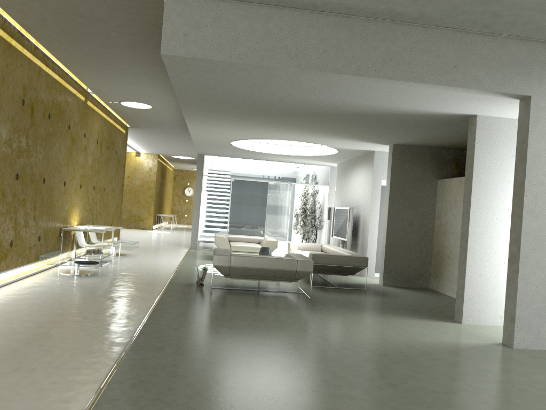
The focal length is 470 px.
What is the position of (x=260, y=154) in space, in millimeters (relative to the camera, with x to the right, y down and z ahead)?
(-323, -1322, 12473)

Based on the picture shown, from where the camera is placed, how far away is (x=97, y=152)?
10.4 m

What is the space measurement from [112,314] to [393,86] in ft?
12.9

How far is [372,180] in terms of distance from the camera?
1010 centimetres

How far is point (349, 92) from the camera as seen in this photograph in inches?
217

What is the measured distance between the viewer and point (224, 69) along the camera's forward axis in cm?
498

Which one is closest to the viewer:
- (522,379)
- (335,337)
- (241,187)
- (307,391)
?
(307,391)

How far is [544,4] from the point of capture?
14.0ft

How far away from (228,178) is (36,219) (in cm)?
698

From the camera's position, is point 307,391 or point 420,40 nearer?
point 307,391

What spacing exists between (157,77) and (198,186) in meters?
5.97

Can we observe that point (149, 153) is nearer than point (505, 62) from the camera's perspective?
No

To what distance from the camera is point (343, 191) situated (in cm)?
1230

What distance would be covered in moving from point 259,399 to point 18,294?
4.03 metres

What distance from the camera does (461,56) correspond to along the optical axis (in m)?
4.97

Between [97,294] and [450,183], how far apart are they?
6.26m

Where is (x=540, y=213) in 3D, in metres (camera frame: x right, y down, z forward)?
(2.87, 0.09, 5.07)

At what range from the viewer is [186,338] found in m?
4.48

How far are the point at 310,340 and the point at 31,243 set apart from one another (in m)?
4.65

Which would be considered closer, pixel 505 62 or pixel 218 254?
pixel 505 62

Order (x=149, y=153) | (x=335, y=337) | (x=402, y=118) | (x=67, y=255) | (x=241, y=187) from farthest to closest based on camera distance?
(x=149, y=153) → (x=241, y=187) → (x=67, y=255) → (x=402, y=118) → (x=335, y=337)

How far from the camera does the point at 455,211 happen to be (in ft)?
27.5

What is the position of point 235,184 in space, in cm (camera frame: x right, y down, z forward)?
(-109, -60, 1366)
